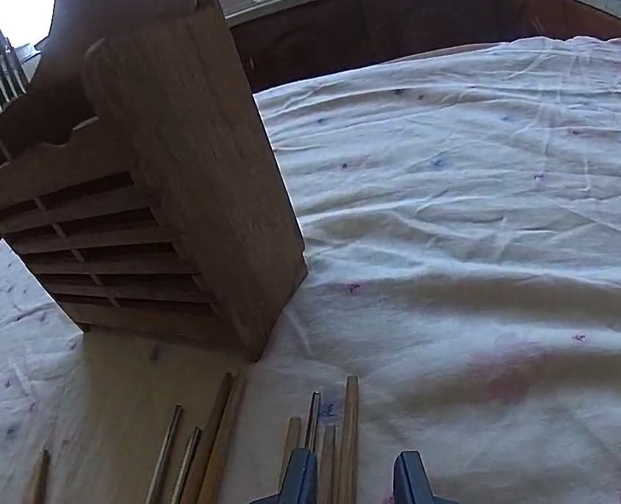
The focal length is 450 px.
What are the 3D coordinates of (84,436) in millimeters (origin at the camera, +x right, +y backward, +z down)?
(-110, -184, 82)

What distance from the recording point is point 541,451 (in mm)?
117

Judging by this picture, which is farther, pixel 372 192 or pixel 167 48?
pixel 372 192

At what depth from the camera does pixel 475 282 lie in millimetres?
179

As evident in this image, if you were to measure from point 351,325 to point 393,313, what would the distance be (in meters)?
0.018

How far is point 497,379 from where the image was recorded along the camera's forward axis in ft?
0.466

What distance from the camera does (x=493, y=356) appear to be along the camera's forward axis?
149 millimetres

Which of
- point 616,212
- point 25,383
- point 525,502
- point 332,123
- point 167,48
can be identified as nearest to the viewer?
point 525,502

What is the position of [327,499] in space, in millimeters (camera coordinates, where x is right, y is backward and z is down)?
(4, -127, 77)

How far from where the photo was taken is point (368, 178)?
10.69 inches

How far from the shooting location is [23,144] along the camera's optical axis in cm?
15.5

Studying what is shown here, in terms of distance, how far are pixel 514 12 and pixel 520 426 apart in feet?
3.509

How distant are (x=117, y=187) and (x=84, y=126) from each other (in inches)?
1.01

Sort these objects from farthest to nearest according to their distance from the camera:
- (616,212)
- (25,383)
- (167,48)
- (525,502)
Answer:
(25,383), (616,212), (167,48), (525,502)

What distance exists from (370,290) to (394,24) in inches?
43.30

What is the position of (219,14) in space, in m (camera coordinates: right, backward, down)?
(-0.035, -0.152, -0.091)

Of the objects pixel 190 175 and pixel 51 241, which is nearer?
pixel 190 175

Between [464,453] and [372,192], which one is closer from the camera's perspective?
[464,453]

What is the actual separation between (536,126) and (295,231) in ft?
0.600

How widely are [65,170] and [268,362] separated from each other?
0.367ft

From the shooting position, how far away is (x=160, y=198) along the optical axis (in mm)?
142

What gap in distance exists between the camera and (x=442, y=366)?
15.4 cm

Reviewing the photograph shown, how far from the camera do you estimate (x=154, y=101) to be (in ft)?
0.439
